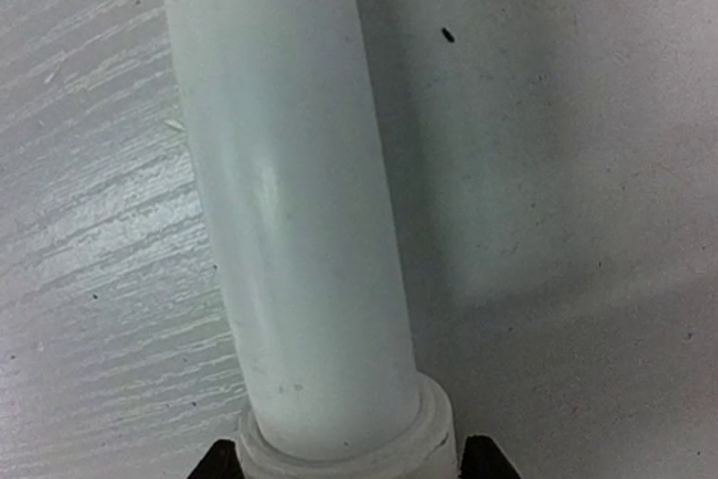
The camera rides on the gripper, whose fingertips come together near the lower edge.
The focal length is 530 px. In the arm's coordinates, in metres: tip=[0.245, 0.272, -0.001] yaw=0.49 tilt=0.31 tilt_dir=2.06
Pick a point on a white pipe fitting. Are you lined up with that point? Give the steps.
White pipe fitting: at (349, 462)
Going straight down, the gripper lands at: (364, 459)
Gap right in the picture ≈ -0.003 m
Gap up in the picture ≈ 0.016 m
Picture right, in the arm's axes = (cos(yaw), sin(yaw)) = (cos(0.49), sin(0.49)) = (0.882, 0.471)
Picture up, in the arm's axes = (-sin(yaw), cos(yaw)) = (-0.471, 0.882)
Move = gap right × picture right + gap up × picture up = -0.003 × (0.882, 0.471) + 0.016 × (-0.471, 0.882) = (-0.010, 0.013) m
Goal = tip + move = (0.245, 0.272) + (-0.010, 0.013) = (0.235, 0.285) m
Length of the move = √((-0.010)² + 0.013²) = 0.016 m
Lined up (within 0.02 m)? 0.016 < 0.02, so yes
